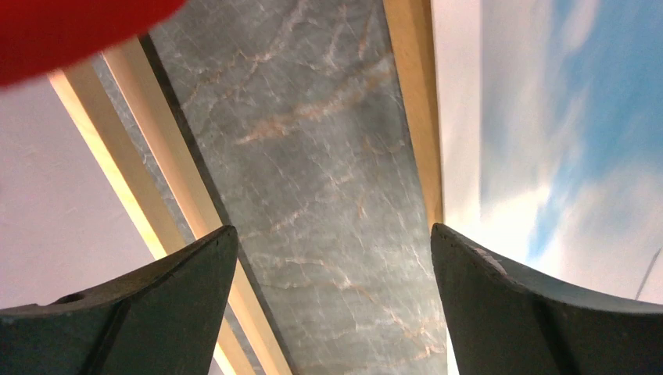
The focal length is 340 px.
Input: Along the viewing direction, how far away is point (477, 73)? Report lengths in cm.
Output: Approximately 12.3 cm.
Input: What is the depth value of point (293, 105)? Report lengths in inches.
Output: Approximately 6.1 in.
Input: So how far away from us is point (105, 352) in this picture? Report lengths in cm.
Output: Approximately 6.3 cm.
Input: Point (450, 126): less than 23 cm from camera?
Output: Yes.
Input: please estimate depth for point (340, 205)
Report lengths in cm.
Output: Approximately 17.4 cm.
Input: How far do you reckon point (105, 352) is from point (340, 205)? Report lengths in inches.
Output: Approximately 4.8 in.
